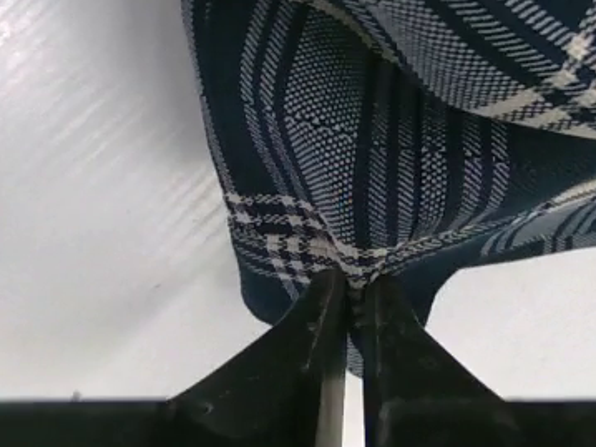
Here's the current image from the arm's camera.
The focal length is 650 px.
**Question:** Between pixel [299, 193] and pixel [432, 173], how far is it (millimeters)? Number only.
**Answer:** 29

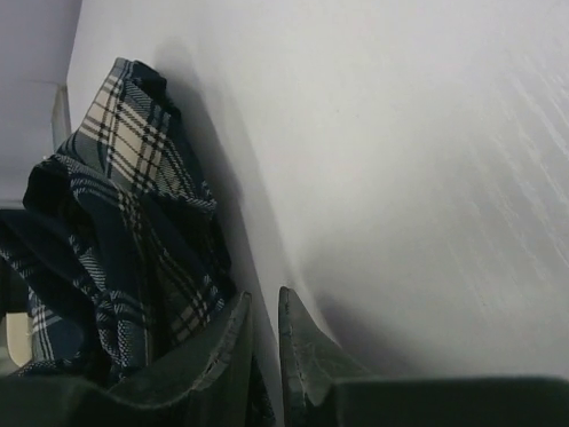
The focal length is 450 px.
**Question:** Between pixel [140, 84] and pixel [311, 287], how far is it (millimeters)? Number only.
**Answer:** 141

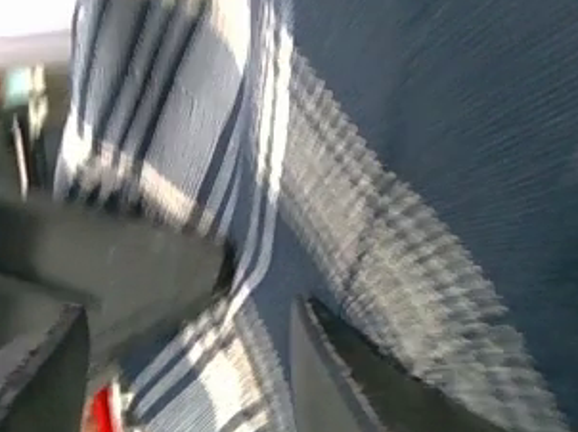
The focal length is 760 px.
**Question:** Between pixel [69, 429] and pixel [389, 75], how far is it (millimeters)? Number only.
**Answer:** 78

